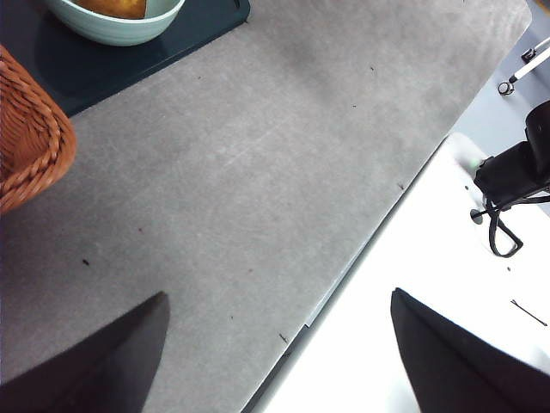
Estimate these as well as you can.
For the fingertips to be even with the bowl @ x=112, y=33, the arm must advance two hundred twenty-eight millimetres.
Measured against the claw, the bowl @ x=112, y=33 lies left.
